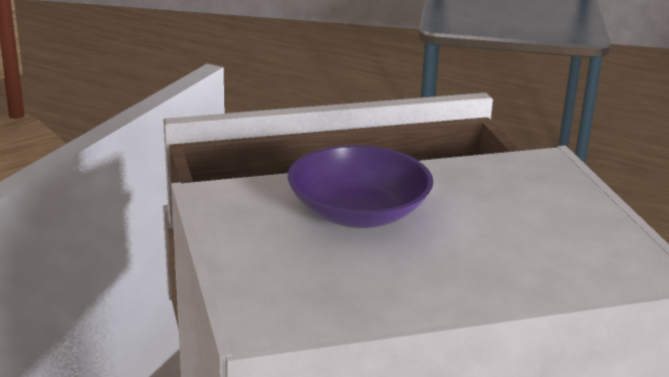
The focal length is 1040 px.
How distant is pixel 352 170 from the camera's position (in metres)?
0.63

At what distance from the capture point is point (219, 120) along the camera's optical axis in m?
0.73

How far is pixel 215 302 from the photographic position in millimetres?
519

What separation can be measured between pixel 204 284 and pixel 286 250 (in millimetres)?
54

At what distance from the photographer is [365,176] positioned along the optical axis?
627 millimetres

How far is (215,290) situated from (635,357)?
0.22 meters

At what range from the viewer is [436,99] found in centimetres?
77.5

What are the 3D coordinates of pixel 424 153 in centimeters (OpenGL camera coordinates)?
(6.7, 2.6, -77.7)

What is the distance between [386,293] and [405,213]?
59mm

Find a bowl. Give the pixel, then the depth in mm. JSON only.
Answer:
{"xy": [360, 184], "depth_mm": 625}

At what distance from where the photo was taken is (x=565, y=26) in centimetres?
246.5

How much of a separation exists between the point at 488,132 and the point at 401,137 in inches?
2.55

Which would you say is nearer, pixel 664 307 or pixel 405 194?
pixel 664 307

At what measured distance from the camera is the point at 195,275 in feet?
1.80

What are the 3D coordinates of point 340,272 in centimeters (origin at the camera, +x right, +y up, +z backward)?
(0.3, -4.4, -54.7)

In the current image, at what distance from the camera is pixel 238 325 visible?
50.4 cm

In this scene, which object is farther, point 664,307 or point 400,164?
point 400,164
